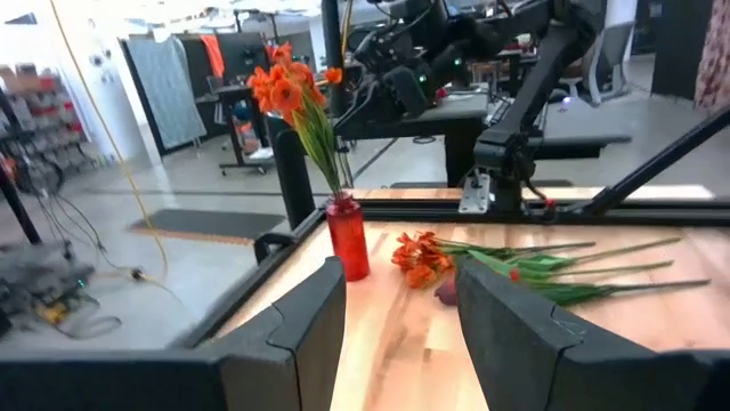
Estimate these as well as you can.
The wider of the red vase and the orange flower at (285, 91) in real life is the red vase.
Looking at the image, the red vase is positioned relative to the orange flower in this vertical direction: down.
